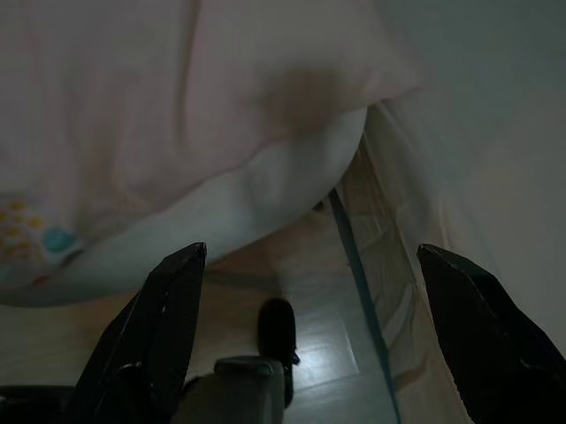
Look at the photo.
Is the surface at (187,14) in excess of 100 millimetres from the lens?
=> yep
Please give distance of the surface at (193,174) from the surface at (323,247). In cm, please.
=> 49.6 centimetres
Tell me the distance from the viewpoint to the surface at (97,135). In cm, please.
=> 21.3 centimetres
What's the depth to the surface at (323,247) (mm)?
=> 722 millimetres
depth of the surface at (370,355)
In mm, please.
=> 675 millimetres
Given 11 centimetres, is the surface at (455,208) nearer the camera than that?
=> nope
